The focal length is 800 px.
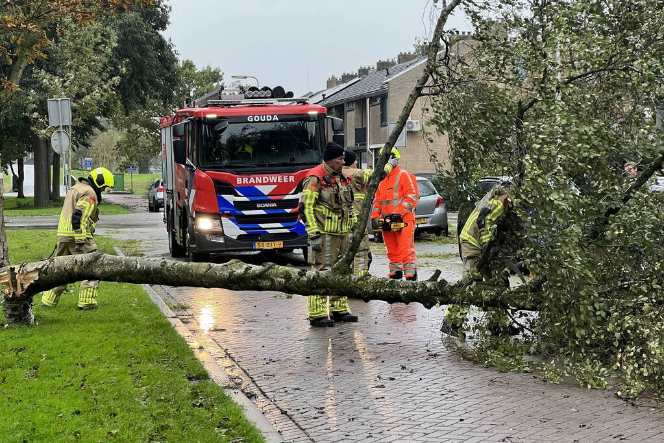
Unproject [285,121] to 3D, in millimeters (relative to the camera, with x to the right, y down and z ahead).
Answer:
(-770, -1646, 13195)

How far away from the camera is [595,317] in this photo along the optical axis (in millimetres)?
5730

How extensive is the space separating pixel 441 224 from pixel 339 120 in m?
6.36

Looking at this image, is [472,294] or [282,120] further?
[282,120]

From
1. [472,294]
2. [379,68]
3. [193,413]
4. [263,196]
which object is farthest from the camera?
[379,68]

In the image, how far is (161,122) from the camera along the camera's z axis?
18.2 meters

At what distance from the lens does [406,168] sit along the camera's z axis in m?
42.2

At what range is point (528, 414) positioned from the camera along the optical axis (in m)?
5.51

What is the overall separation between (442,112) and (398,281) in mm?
1437

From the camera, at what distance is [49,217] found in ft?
93.7

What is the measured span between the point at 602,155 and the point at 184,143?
8810 millimetres

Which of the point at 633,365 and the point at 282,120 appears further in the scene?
the point at 282,120

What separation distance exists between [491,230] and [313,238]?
252cm

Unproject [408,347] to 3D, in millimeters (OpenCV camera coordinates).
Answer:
(734, 1213, 7680)

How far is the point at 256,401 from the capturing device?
6.05 m

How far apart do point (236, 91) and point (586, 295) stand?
10056 millimetres

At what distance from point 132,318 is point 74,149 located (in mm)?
27034

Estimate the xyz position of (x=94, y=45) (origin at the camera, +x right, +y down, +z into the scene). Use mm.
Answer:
(-9655, -7176, 32562)

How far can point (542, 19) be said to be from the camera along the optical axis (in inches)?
236

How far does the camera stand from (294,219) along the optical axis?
43.5 ft

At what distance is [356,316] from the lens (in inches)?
360

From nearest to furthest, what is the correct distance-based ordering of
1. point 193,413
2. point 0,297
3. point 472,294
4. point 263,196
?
1. point 193,413
2. point 472,294
3. point 0,297
4. point 263,196

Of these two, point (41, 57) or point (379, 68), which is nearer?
point (41, 57)
